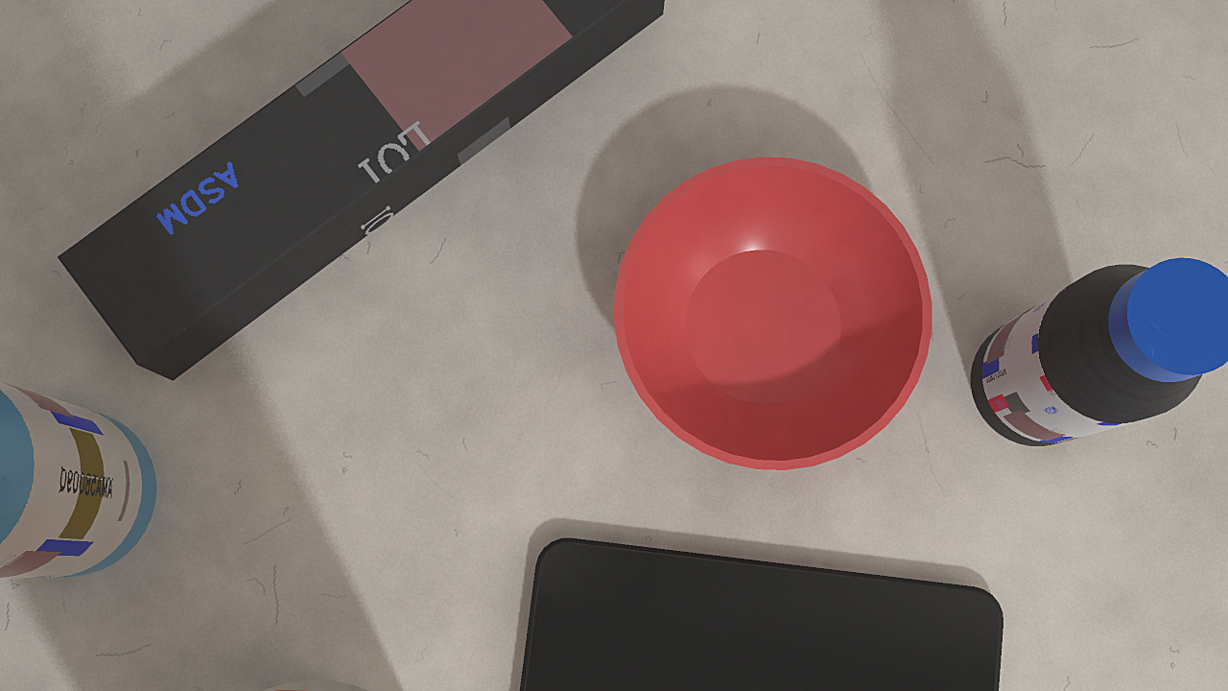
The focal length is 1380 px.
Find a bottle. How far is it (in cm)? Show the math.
Pixel: (1103, 351)
Edge pixels: (1083, 277), (1125, 424)
Size in the image = sqrt((1125 - 1083)^2 + (424 - 277)^2) = 153 px
Physical size ≈ 4.2 cm
Distance from the camera = focal length * physical size / size in the image = 1380 * 4.2 / 153 = 37.9 cm
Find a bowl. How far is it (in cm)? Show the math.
Pixel: (772, 313)
Edge pixels: (614, 313), (931, 313)
Size in the image = 931 - 614 = 317 px
Physical size ≈ 10.1 cm
Distance from the camera = focal length * physical size / size in the image = 1380 * 10.1 / 317 = 44.0 cm
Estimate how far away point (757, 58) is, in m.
0.485
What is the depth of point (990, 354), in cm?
44.5
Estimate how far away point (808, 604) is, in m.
0.446
